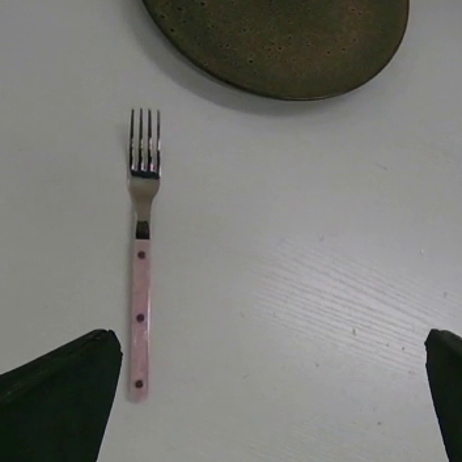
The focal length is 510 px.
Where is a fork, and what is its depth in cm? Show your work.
Position in the image: (144, 147)
Edges: (144, 110), (144, 398)
Apparent size = 398 - 110 = 288 px
True size ≈ 22.1 cm
Distance = focal length · true size / apparent size = 510 · 22.1 / 288 = 39.1 cm
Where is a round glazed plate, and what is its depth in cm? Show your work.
Position in the image: (275, 29)
Edges: (162, 31), (403, 31)
Apparent size = 403 - 162 = 241 px
True size ≈ 21.0 cm
Distance = focal length · true size / apparent size = 510 · 21.0 / 241 = 44.4 cm
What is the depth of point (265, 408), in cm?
37.4
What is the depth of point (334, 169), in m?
0.429
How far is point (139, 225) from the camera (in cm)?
37.7
